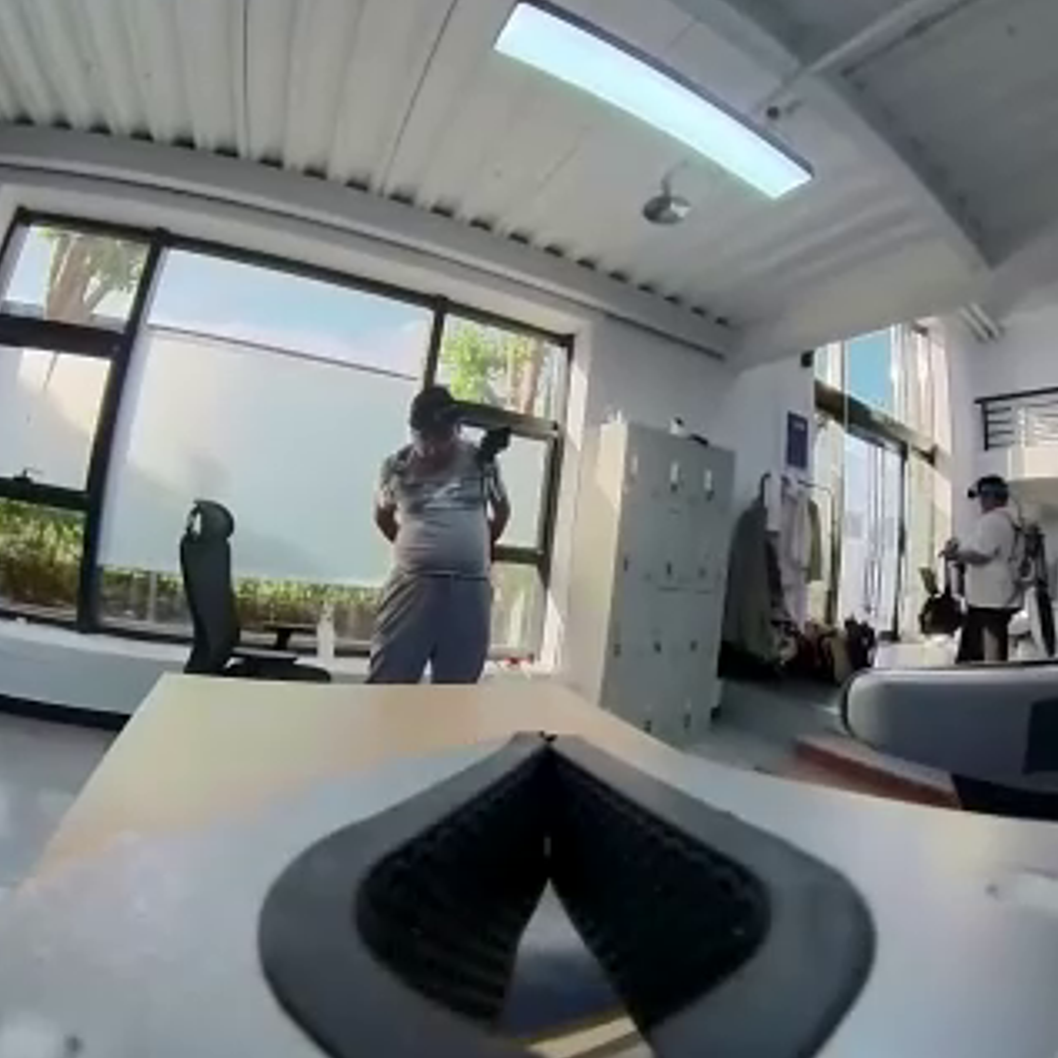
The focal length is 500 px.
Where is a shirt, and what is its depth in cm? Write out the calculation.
Position in the image: (438, 505)
Edges: (442, 465), (442, 572)
Size in the image = 572 - 465 = 107 px
True size ≈ 39.5 cm
Distance = focal length * true size / size in the image = 500 * 39.5 / 107 = 184.6 cm
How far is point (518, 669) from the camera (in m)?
2.661
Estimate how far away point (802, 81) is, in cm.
123.4
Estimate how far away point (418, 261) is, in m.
2.614
